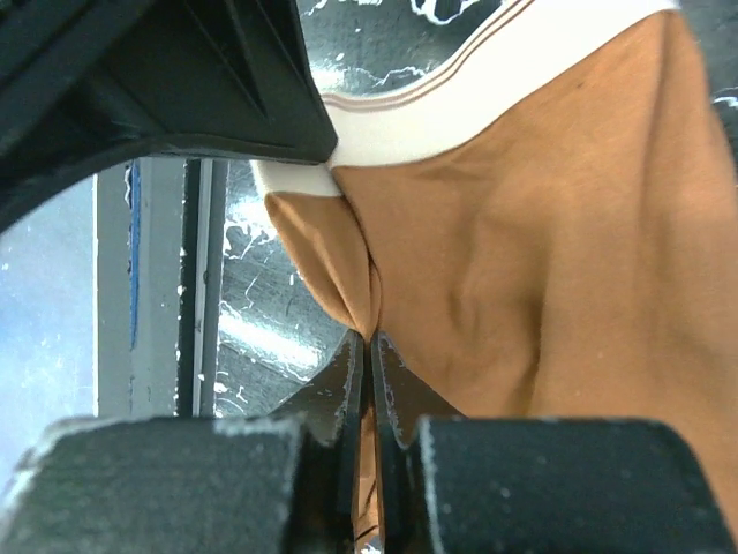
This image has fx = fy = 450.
| estimated 3D distance, the point at column 5, row 317 to the point at column 491, row 66 | 62.4 centimeters |
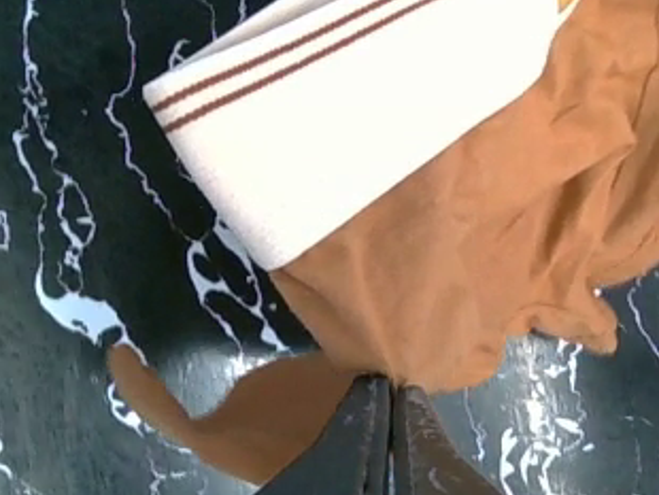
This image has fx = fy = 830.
| estimated 3D distance, the point at column 215, row 251 to the point at column 360, row 385 | 20.5 centimeters |
